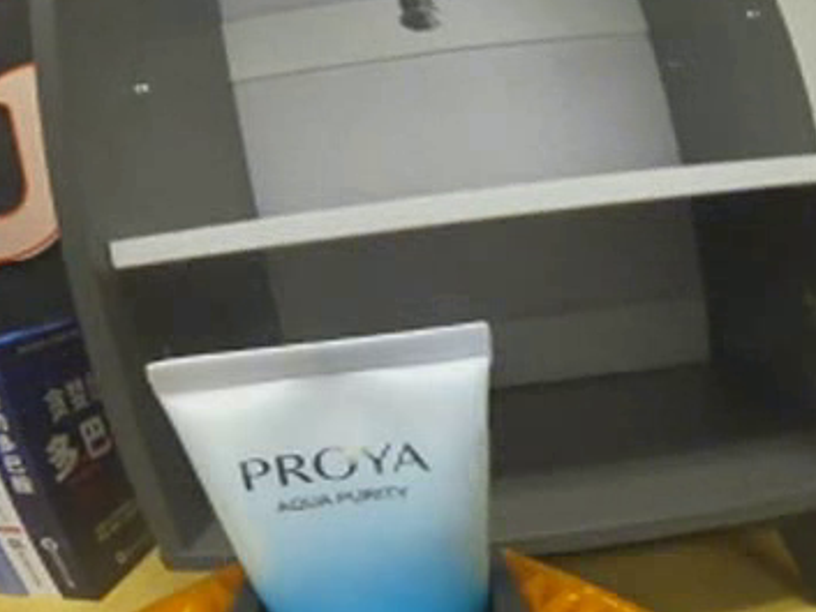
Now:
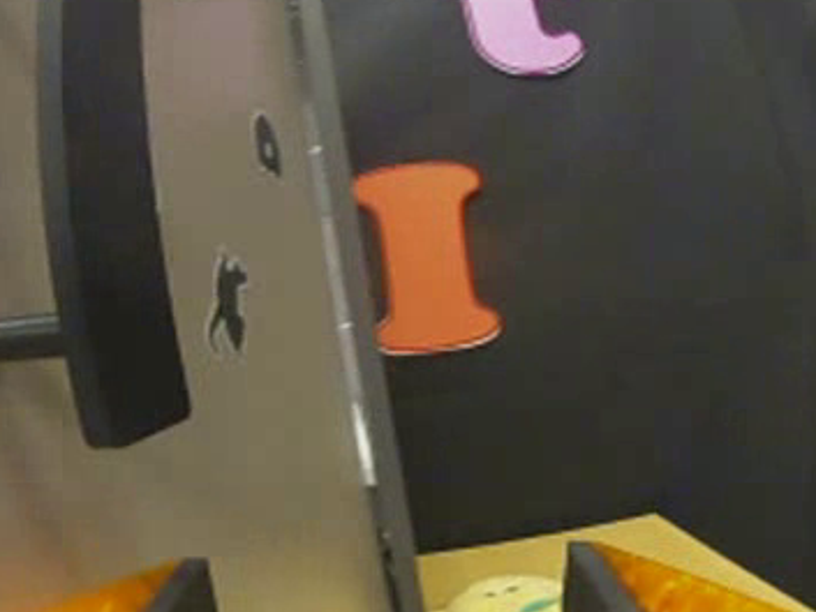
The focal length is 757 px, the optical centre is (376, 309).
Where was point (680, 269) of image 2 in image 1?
out of view
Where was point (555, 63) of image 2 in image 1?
out of view
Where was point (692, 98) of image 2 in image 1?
out of view
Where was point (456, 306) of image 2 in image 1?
hidden
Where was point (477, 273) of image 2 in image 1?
hidden
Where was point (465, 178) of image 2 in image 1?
out of view
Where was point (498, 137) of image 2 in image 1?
out of view
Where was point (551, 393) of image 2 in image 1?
out of view
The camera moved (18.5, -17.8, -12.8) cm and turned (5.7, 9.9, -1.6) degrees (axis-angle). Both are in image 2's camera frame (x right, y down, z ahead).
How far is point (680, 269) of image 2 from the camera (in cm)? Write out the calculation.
Match in image 1: out of view, so can't triangulate
Depth by eye ≈ 107.9 cm
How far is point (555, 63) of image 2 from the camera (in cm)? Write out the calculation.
Match in image 1: out of view, so can't triangulate
Depth by eye ≈ 107.2 cm
